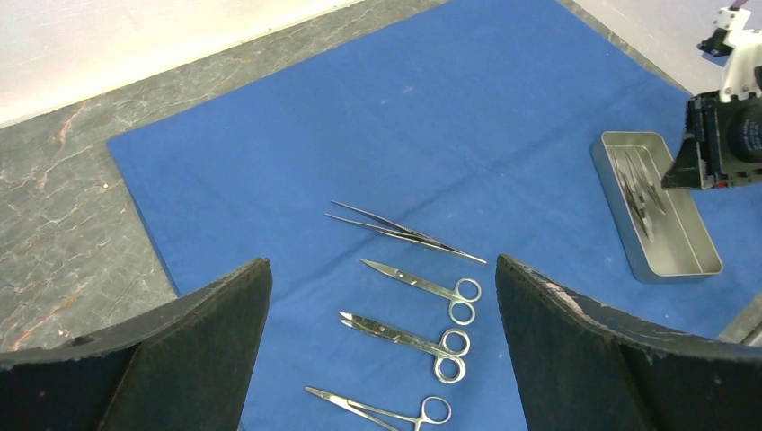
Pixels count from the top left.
Along the camera's viewing axis, the thin silver instrument at (345, 403) is 366 millimetres out.
The range from the camera to the scissors at (413, 280) is 426 millimetres.
Seen from the wrist camera, the thin silver instrument at (345, 403) is offset from the fingertips by 38 millimetres to the left.
Compared with the fingertips, the scissors at (413, 280) sits off to the side by 32 millimetres to the right.
